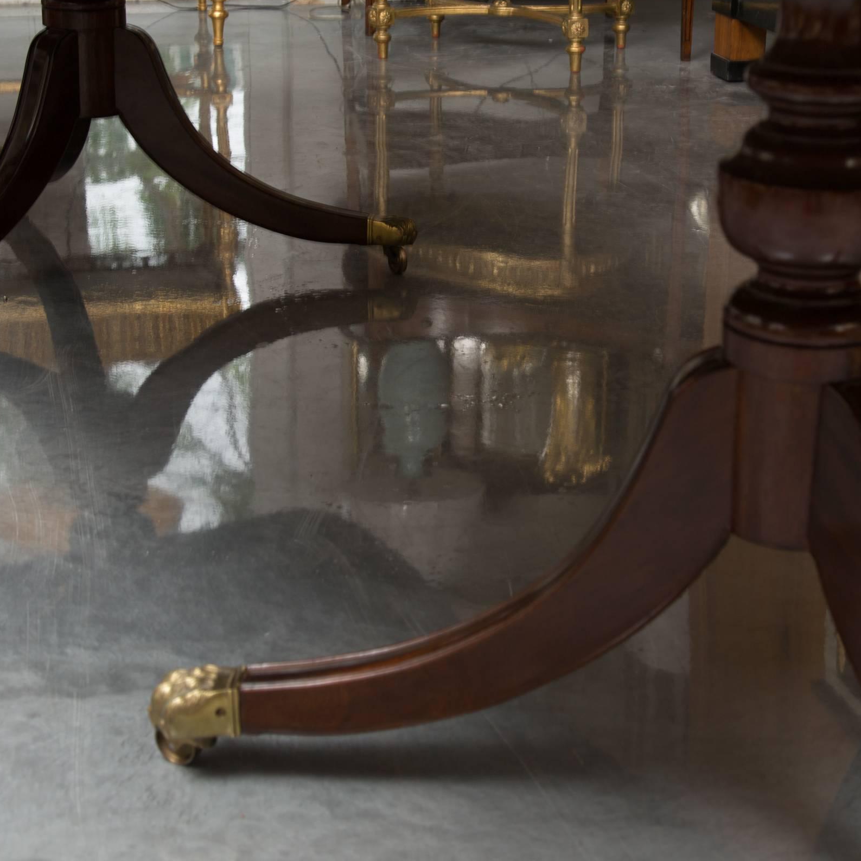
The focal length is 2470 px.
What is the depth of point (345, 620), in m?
2.42
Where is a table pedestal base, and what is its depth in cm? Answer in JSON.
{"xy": [63, 113], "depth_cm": 305.5}
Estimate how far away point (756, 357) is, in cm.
211.3
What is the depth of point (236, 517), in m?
2.58
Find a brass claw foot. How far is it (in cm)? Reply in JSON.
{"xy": [195, 710], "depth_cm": 221.7}
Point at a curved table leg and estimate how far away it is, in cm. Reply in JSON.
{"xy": [512, 630], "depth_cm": 218.9}
